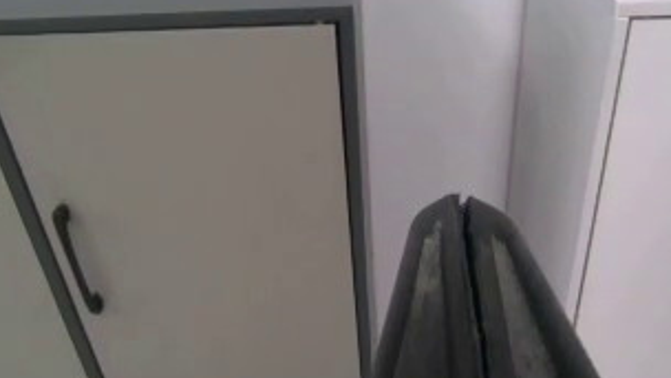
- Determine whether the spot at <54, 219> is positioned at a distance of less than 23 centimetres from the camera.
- Nope
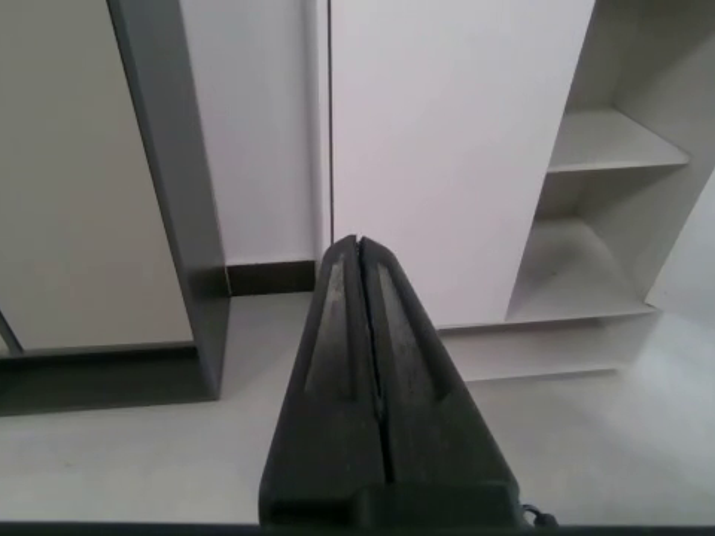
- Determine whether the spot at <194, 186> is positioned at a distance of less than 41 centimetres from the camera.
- Nope
